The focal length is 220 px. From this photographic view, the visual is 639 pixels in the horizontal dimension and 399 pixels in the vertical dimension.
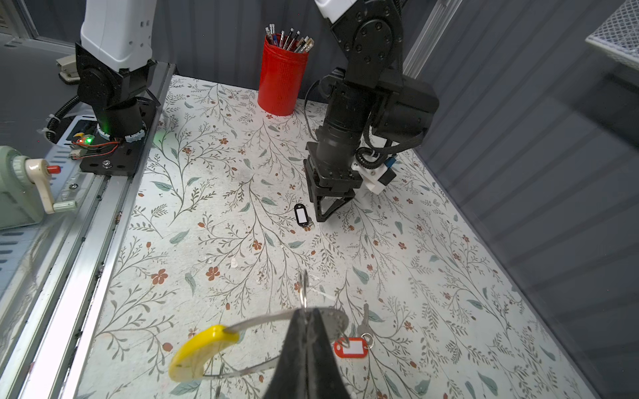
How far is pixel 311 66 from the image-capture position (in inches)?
27.37

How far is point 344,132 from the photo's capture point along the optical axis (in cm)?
29.4

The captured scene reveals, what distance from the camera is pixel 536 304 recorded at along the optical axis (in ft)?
1.546

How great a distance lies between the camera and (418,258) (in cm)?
44.1

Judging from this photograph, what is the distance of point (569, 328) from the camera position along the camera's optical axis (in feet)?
1.409

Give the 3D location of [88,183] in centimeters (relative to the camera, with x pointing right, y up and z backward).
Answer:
(-33.1, 1.5, -33.8)

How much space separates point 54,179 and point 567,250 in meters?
0.887

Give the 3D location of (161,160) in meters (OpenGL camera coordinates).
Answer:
(-0.264, 0.057, -0.405)

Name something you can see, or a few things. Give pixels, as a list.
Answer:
- keyring (257,319)

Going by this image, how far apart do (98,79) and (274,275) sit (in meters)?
0.358

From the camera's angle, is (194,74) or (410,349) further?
(194,74)

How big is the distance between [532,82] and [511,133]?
103 mm

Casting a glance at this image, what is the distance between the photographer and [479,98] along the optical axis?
58.7 cm

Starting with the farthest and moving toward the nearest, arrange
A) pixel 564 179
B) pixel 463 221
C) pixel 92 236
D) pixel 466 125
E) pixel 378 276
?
pixel 466 125
pixel 463 221
pixel 564 179
pixel 378 276
pixel 92 236

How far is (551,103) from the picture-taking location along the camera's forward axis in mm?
458

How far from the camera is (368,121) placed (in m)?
0.294

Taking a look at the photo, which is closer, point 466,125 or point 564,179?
point 564,179

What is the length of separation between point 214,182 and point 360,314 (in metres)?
0.321
